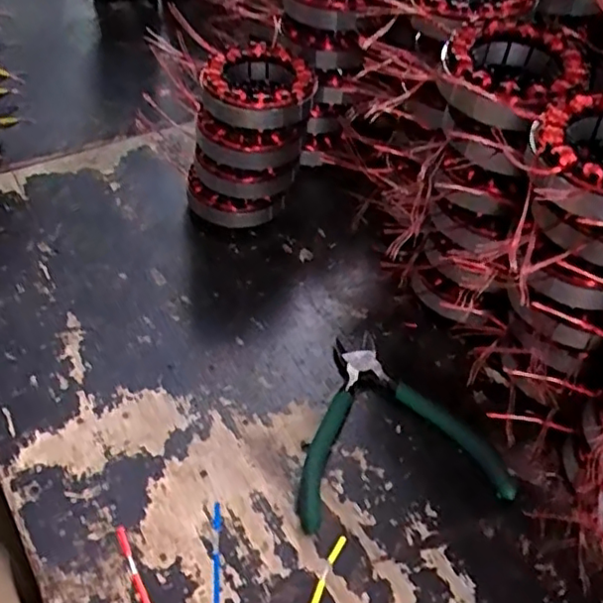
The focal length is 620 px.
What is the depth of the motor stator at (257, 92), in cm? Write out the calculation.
Opposite edges: (200, 84), (316, 84)
True size across the view ≈ 9.1 cm
Size in the image = 316 - 200 = 116 px
Distance from the camera = focal length · true size / size in the image = 620 · 9.1 / 116 = 48.6 cm
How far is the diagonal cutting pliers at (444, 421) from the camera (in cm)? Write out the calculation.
Opposite edges: (298, 489), (517, 489)
True size across the view ≈ 14.5 cm
Size in the image = 517 - 298 = 219 px
Distance from the camera = focal length · true size / size in the image = 620 · 14.5 / 219 = 41.1 cm
